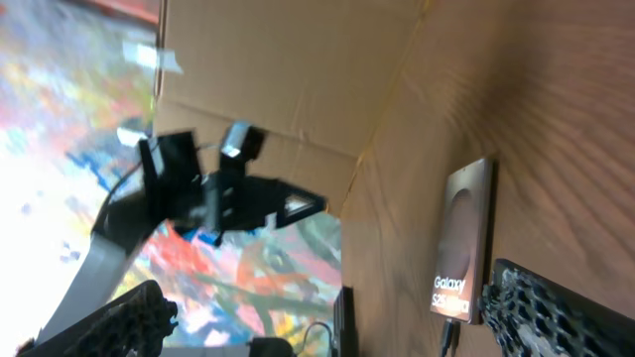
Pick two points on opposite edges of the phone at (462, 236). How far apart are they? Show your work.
True size ≈ 15.7 cm
Endpoints: (454, 319), (469, 165)
Size in the image = √((469 - 454)² + (319 - 165)²) = 155 px
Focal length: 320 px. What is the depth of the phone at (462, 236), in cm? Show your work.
Depth = focal length × true size / size in the image = 320 × 15.7 / 155 = 32.4 cm
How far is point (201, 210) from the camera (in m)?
0.392
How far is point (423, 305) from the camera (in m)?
0.375
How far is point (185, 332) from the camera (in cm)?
132.9
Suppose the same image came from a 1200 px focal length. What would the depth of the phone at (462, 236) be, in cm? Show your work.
Depth = focal length × true size / size in the image = 1200 × 15.7 / 155 = 121.5 cm
